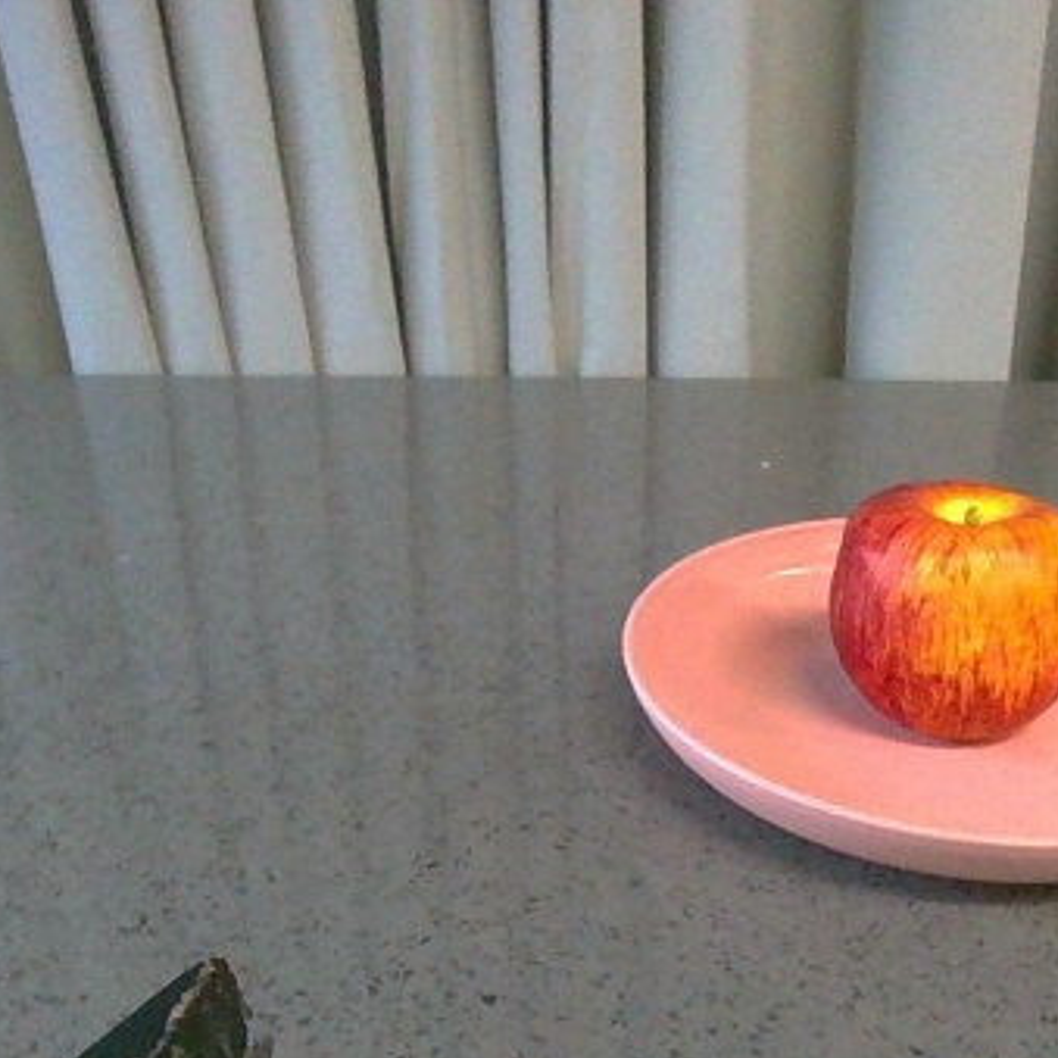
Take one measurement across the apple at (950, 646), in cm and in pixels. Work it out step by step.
Actual span: about 7.3 cm
Edges: (932, 739), (983, 485)
Apparent span = sqrt((983 - 932)^2 + (739 - 485)^2) = 259 px
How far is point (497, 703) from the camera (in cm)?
38.2
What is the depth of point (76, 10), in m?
0.633
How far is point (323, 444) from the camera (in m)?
0.612
